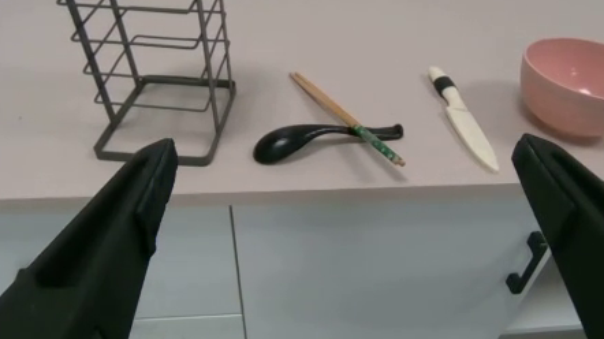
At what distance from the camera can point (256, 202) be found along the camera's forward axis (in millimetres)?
427

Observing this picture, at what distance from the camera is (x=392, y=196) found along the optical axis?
43.5 cm

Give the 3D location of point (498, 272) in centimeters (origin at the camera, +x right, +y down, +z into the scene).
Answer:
(25.0, 13.1, 56.1)

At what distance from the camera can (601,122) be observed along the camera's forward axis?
45.4 centimetres

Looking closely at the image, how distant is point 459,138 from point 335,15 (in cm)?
36.2

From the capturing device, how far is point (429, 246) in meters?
0.51

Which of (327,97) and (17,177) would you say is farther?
(327,97)

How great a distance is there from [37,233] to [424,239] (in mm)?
409

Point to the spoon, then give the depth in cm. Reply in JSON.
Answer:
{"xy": [280, 142], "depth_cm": 44.6}

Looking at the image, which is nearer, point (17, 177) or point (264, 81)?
point (17, 177)

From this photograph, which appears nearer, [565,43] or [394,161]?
[394,161]

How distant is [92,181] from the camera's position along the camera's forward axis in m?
0.43

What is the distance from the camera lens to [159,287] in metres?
0.53

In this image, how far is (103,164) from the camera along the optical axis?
449 mm

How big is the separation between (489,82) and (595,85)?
12.3 cm

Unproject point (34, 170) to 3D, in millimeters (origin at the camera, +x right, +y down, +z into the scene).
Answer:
(-259, 1, 442)

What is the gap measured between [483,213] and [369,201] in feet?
0.46

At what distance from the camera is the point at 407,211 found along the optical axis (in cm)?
46.8
